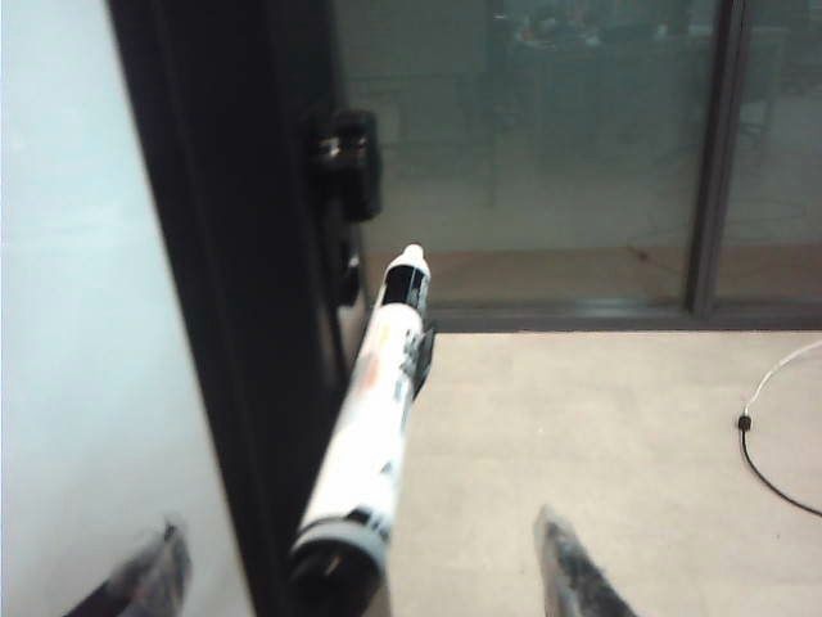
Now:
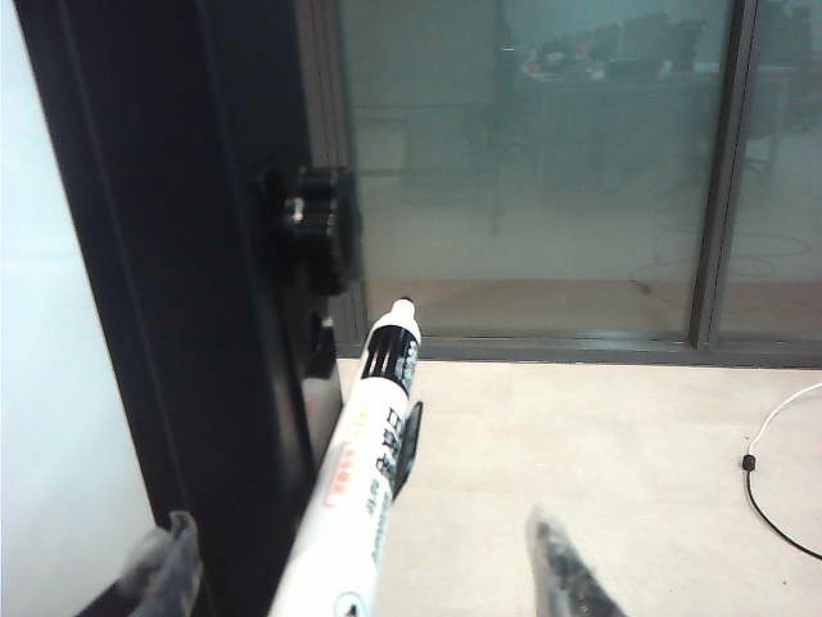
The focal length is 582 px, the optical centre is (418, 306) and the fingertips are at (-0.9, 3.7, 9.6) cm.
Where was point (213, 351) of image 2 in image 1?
[267, 266]
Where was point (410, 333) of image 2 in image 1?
[421, 271]
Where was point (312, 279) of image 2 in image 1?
[345, 207]
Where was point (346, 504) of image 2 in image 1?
[377, 395]
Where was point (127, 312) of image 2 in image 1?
[195, 238]
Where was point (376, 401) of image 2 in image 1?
[396, 322]
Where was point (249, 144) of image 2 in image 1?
[295, 91]
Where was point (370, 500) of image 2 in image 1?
[396, 394]
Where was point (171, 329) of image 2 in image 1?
[233, 248]
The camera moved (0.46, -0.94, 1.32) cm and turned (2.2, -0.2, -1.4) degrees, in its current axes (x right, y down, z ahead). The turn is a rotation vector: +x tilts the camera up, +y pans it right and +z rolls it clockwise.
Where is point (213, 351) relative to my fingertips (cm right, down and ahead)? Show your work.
Same point in image 1: (267, 266)
Lens distortion: small
Corrected for the turn = (267, 266) rotated by (-2.2, 0.2, 1.4) degrees = (270, 285)
Disparity in y = 285 − 351 = -66 px
Pixels from centre = 285 − 306 = -21 px
Depth = (focal length × move down − pixels from centre × move ahead) / disparity = (582 × (-0.94) − (-21) × 1.32) / (-66) = (-547.08 − (-27.72)) / (-66) = -519.36 / (-66) = 7.9 cm
Right of the camera = (x − centre x) × depth / focal length = (213 − 418) × 7.9 / 582 = -2.8 cm
Down from the camera = (y − centre y) × depth / focal length = (351 − 306) × 7.9 / 582 = 0.6 cm
From the fingertips = (right, down, depth) − fingertips = (-2.8, 0.6, 7.9) − (-0.9, 3.7, 9.6) = (-1.9, -3.1, -1.7) cm
Between the fingers? no
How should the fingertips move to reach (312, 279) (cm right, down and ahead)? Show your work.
Same point in image 1: (345, 207)
Lens distortion: small
Corrected for the turn = (345, 207) rotated by (-2.2, 0.2, 1.4) degrees = (350, 228)
Disparity in y = 228 − 279 = -51 px
Pixels from centre = 228 − 306 = -78 px
Depth = (focal length × move down − pixels from centre × move ahead) / disparity = (582 × (-0.94) − (-78) × 1.32) / (-51) = (-547.08 − (-102.96)) / (-51) = -444.12 / (-51) = 8.7 cm
Right of the camera = (x − centre x) × depth / focal length = (312 − 418) × 8.7 / 582 = -1.6 cm
Down from the camera = (y − centre y) × depth / focal length = (279 − 306) × 8.7 / 582 = -0.4 cm
From the fingertips = (right, down, depth) − fingertips = (-1.6, -0.4, 8.7) − (-0.9, 3.7, 9.6) = (-0.7, -4.1, -0.9) cm
Between the fingers? no
